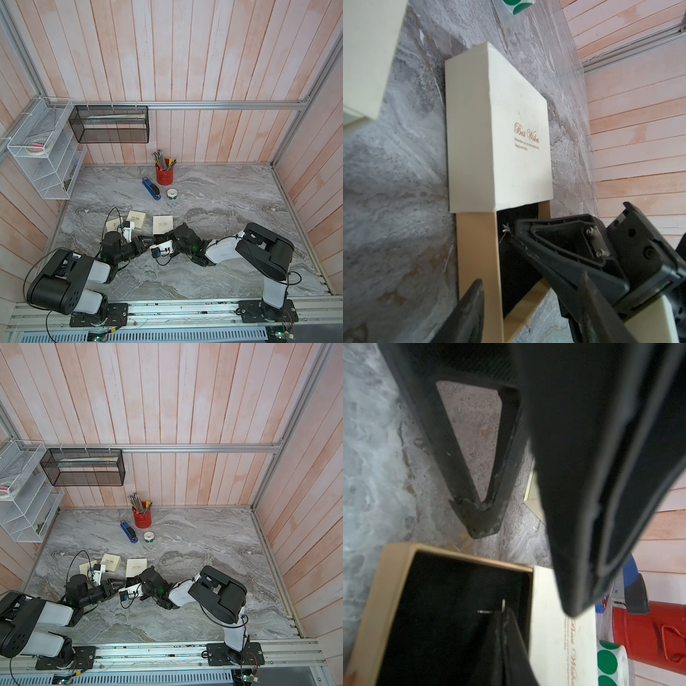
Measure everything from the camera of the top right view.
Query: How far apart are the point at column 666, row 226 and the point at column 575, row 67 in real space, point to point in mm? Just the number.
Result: 590
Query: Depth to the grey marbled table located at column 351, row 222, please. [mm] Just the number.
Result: 82
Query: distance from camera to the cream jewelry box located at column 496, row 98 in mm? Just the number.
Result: 118
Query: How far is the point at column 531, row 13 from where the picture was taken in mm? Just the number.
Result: 289
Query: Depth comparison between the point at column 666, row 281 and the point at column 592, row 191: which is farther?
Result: point at column 592, row 191
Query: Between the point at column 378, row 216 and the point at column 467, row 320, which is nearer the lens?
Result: point at column 467, row 320
